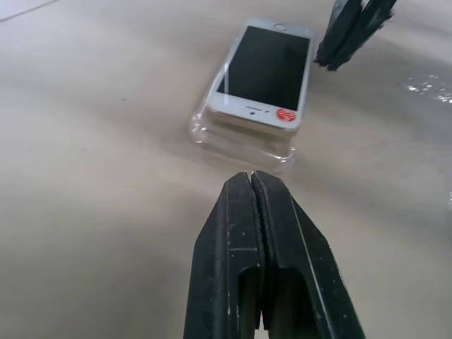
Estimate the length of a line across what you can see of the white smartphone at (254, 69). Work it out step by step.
True size: about 5.1 cm
Opposite edges: (226, 62), (307, 82)
Size in the image = sqrt((307 - 226)^2 + (82 - 62)^2) = 83 px
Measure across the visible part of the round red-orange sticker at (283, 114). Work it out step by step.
True size: about 1.0 cm
Opposite edges: (277, 112), (295, 118)
Size in the image = sqrt((295 - 277)^2 + (118 - 112)^2) = 19 px
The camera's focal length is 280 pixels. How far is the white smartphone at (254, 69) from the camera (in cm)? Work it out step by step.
Depth = focal length * true size / size in the image = 280 * 5.1 / 83 = 17.2 cm
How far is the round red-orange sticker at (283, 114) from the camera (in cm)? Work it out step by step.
Depth = focal length * true size / size in the image = 280 * 1.0 / 19 = 14.7 cm
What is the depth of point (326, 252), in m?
0.060
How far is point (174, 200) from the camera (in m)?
0.124
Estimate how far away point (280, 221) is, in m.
0.066
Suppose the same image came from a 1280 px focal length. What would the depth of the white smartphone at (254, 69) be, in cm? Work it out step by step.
Depth = focal length * true size / size in the image = 1280 * 5.1 / 83 = 78.7 cm
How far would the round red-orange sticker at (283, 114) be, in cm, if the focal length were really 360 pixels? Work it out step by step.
Depth = focal length * true size / size in the image = 360 * 1.0 / 19 = 18.9 cm
